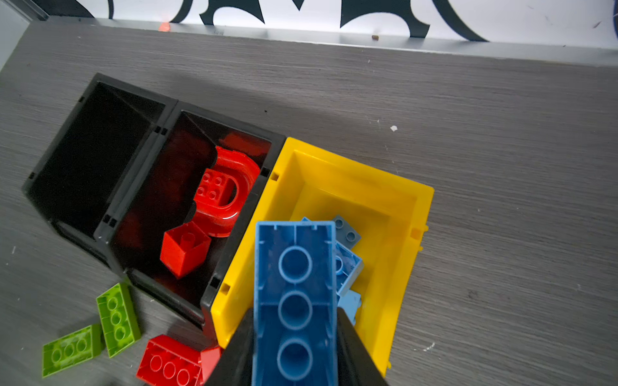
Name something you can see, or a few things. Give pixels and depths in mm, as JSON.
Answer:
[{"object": "yellow container", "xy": [368, 174], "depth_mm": 169}, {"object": "blue lego", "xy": [294, 293], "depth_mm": 76}]

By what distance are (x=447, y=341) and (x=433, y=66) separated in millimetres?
290

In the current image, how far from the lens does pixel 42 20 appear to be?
48.1cm

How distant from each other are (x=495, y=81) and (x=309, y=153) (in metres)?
0.257

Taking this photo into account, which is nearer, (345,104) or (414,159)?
(414,159)

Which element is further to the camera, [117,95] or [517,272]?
[117,95]

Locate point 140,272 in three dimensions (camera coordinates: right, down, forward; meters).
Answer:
(-0.152, 0.072, 0.213)

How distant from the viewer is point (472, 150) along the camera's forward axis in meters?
0.238

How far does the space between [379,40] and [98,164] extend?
40.5 centimetres

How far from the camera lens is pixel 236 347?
2.60 inches

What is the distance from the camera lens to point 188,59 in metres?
0.345

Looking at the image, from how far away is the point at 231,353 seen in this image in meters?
0.064

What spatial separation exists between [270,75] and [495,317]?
1.185 feet

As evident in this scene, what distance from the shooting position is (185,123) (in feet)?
0.721

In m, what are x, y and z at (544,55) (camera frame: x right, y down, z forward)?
(0.303, -0.159, 0.264)

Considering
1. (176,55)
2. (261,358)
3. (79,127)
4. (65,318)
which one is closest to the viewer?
(261,358)

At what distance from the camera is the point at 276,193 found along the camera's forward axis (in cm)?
17.4

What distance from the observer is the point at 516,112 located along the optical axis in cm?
24.2
